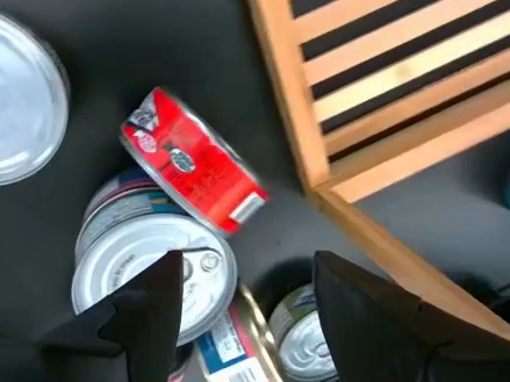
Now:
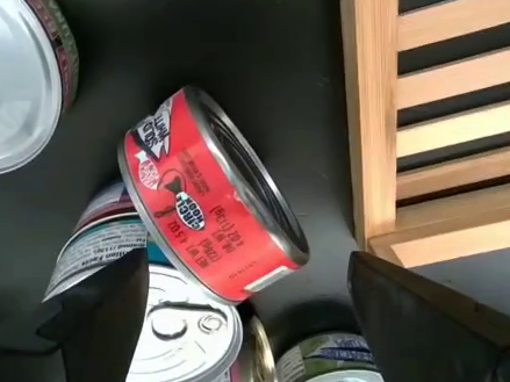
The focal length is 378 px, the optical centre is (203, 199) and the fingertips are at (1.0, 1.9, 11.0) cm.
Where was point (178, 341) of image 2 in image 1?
[187, 284]
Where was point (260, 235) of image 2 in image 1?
[234, 168]
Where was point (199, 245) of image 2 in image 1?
[193, 183]
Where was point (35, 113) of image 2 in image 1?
[46, 124]
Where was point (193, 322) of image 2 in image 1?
[196, 263]
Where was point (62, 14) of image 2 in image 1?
[55, 51]
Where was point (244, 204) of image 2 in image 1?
[220, 148]
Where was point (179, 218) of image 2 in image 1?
[176, 167]
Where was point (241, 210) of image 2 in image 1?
[219, 152]
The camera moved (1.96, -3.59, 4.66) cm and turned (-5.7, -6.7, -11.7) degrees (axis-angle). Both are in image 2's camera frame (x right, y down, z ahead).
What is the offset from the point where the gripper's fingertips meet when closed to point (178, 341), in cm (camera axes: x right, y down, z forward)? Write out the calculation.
Same point in image 1: (187, 284)
Lens distortion: small
Without the rotation = (187, 284) rotated by (5.7, 6.7, 11.7) degrees = (218, 245)
Parallax in y = 245 - 341 = -96 px
Pixels from centre = 245 - 199 = 46 px
Depth = (focal length * move down - pixels from centre * move ahead) / parallax = (378 * (-3.59) - 46 * 4.66) / (-96) = (-1357.02 - 214.36) / (-96) = -1571.38 / (-96) = 16.4 cm
Right of the camera = (x - centre x) * depth / focal length = (178 - 203) * 16.4 / 378 = -1.1 cm
Down from the camera = (y - centre y) * depth / focal length = (341 - 199) * 16.4 / 378 = 6.2 cm
From the fingertips = (right, down, depth) - fingertips = (-1.1, 6.2, 16.4) - (1.0, 1.9, 11.0) = (-2.1, 4.3, 5.4) cm
Between the fingers? no
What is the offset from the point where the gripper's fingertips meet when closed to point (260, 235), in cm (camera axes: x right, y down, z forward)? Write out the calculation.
Same point in image 1: (234, 168)
Lens distortion: small
Without the rotation = (234, 168) rotated by (5.7, 6.7, 11.7) degrees = (289, 141)
Parallax in y = 141 - 235 = -94 px
Pixels from centre = 141 - 199 = -58 px
Depth = (focal length * move down - pixels from centre * move ahead) / parallax = (378 * (-3.59) - (-58) * 4.66) / (-94) = (-1357.02 - (-270.28)) / (-94) = -1086.74 / (-94) = 11.6 cm
Right of the camera = (x - centre x) * depth / focal length = (260 - 203) * 11.6 / 378 = 1.7 cm
Down from the camera = (y - centre y) * depth / focal length = (235 - 199) * 11.6 / 378 = 1.1 cm
From the fingertips = (right, down, depth) - fingertips = (1.7, 1.1, 11.6) - (1.0, 1.9, 11.0) = (0.7, -0.8, 0.6) cm
Between the fingers? maybe
